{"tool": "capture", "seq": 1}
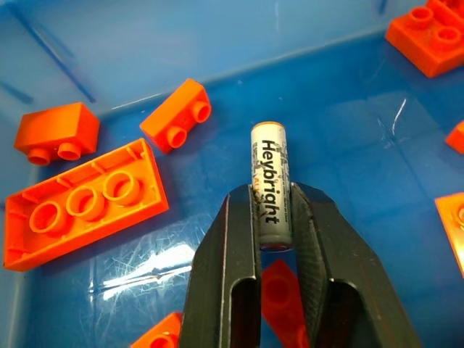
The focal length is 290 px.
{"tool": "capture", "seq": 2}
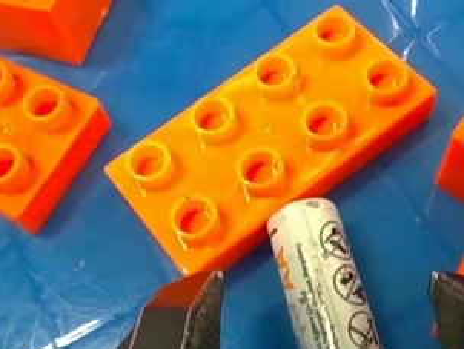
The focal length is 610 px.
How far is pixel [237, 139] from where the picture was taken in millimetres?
127 millimetres
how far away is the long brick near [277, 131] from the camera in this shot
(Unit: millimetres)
126 millimetres
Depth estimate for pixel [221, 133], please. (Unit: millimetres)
124 millimetres
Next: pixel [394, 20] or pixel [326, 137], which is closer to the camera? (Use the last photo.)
pixel [326, 137]
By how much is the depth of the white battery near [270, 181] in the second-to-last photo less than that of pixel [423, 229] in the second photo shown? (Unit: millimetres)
22 millimetres
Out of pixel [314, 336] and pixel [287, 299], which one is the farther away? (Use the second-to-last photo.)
pixel [287, 299]
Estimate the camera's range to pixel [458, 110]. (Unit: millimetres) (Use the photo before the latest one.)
125 millimetres
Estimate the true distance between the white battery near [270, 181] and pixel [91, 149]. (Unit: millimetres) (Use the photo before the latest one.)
91 millimetres
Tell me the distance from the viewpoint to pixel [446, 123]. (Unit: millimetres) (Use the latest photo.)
133 millimetres
